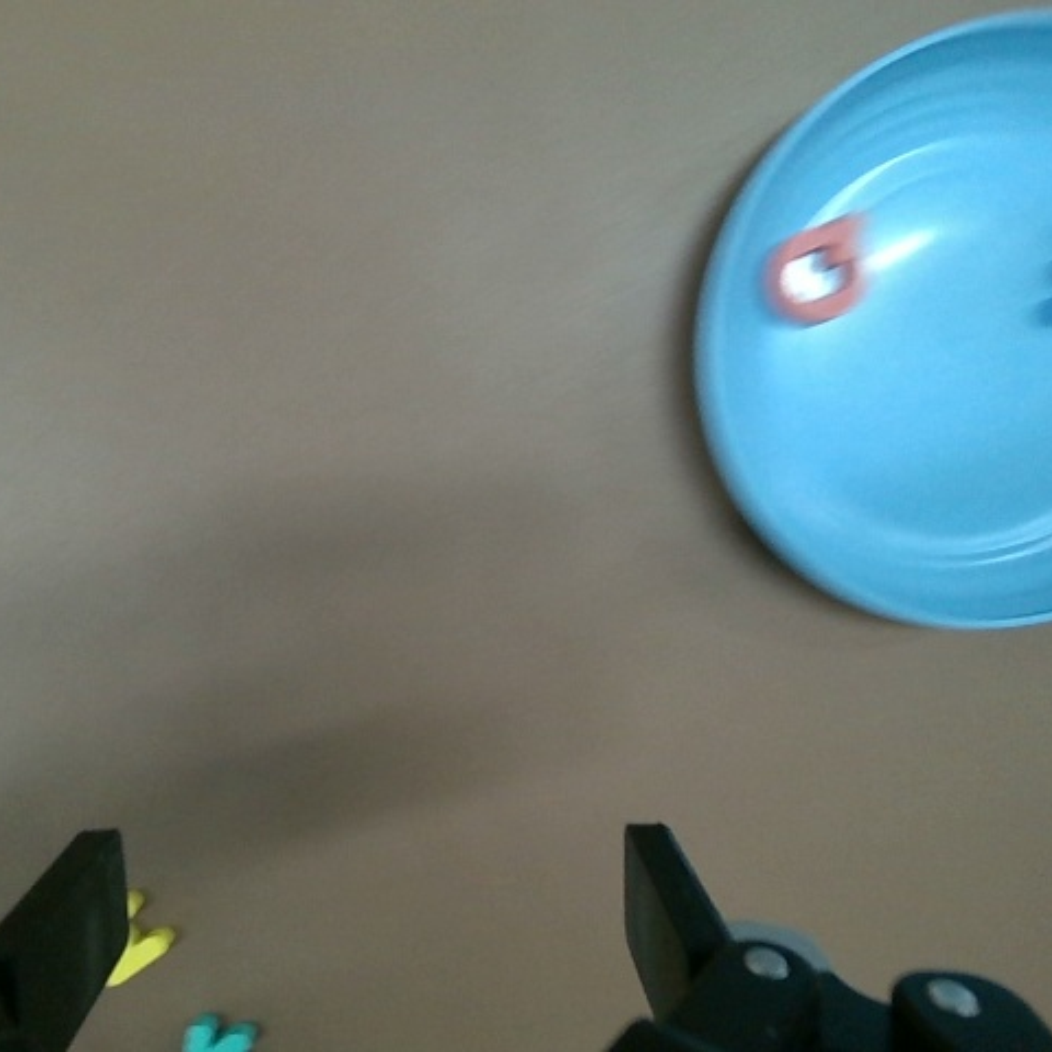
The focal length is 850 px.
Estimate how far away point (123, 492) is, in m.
0.33
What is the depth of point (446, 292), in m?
0.31
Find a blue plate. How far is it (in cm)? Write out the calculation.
Location: (912, 340)
Edge pixels: (912, 44), (912, 621)
Apparent size = 621 - 44 = 577 px
Real size ≈ 18.8 cm
Distance from the camera = focal length * real size / apparent size = 850 * 18.8 / 577 = 27.7 cm
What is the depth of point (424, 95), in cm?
30.0
